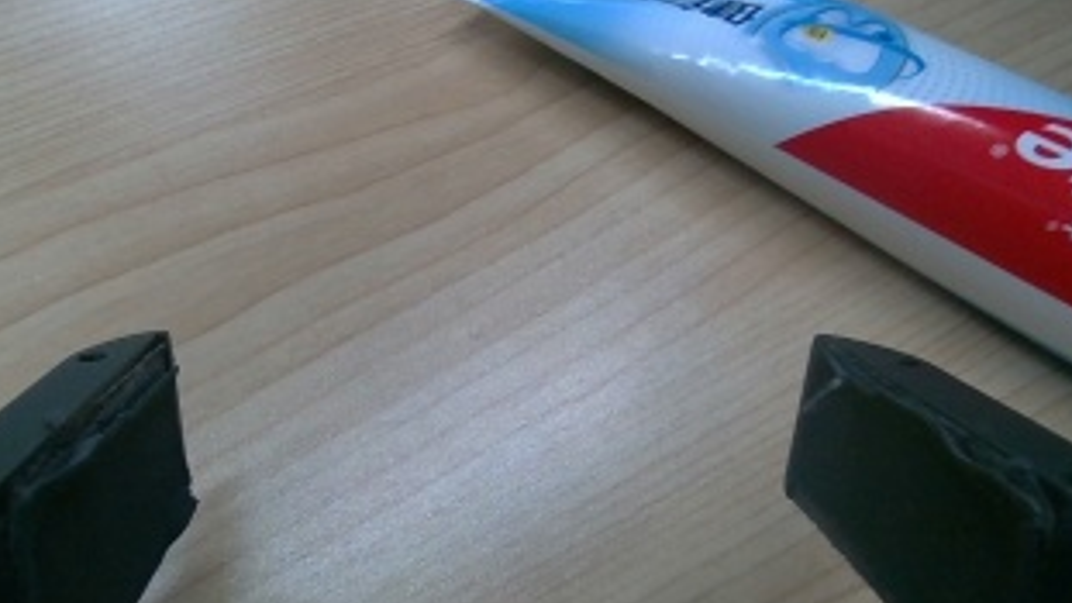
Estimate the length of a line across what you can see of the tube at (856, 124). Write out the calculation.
Actual size ≈ 3.7 cm
Endpoints: (810, 204), (913, 28)
Apparent size = √((913 − 810)² + (204 − 28)²) = 204 px
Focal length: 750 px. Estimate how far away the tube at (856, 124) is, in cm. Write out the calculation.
Depth = focal length × actual size / apparent size = 750 × 3.7 / 204 = 13.6 cm
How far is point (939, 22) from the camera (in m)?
0.188
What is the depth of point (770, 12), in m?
0.145
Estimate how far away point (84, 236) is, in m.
0.139
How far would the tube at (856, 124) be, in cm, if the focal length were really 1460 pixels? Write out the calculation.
Depth = focal length × actual size / apparent size = 1460 × 3.7 / 204 = 26.5 cm
